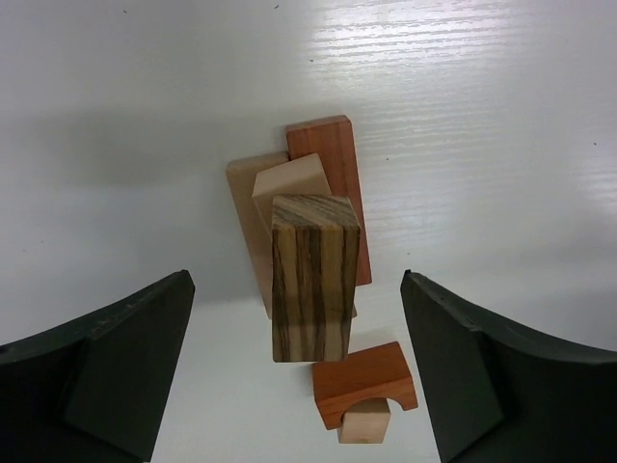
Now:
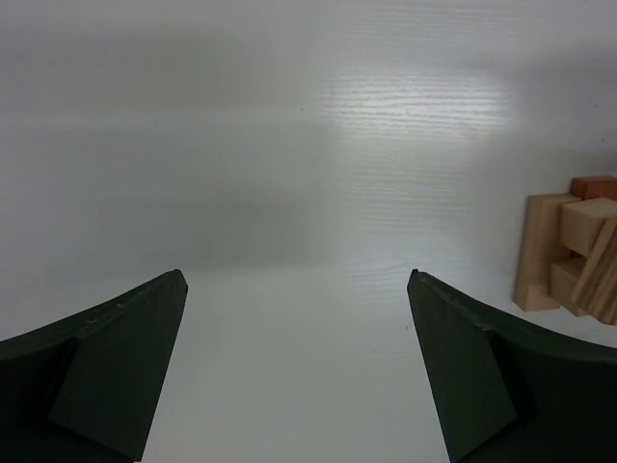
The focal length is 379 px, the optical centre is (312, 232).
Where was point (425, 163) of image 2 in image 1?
[43, 139]
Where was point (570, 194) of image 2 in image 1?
[284, 151]
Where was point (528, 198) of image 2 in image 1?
[227, 165]
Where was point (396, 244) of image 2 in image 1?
[64, 254]
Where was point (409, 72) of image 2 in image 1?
out of view
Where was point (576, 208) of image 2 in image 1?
[257, 179]
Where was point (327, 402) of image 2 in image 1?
hidden
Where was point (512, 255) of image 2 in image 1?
[237, 246]
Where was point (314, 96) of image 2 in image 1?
out of view
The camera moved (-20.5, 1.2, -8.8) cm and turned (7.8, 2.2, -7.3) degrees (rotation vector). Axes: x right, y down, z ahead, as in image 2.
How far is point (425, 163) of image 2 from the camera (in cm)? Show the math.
Same point in image 1: (43, 139)
Lens distortion: small
Corrected for the turn = (43, 139) rotated by (-7.8, -2.2, 7.3) degrees = (40, 156)
Parallax in x = 40 − 425 = -385 px
Pixels from centre = 40 − 312 = -272 px
Depth = (focal length × move right − pixels from centre × move ahead) / parallax = (379 × (-20.5) − (-272) × (-8.8)) / (-385) = (-7769.5 − 2393.6) / (-385) = -10163.1 / (-385) = 26.4 cm
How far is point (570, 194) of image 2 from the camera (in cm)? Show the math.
Same point in image 1: (284, 151)
Lens distortion: small
Corrected for the turn = (284, 151) rotated by (-7.8, -2.2, 7.3) degrees = (277, 200)
Parallax in x = 277 − 570 = -293 px
Pixels from centre = 277 − 312 = -35 px
Depth = (focal length × move right − pixels from centre × move ahead) / parallax = (379 × (-20.5) − (-35) × (-8.8)) / (-293) = (-7769.5 − 308) / (-293) = -8077.5 / (-293) = 27.6 cm
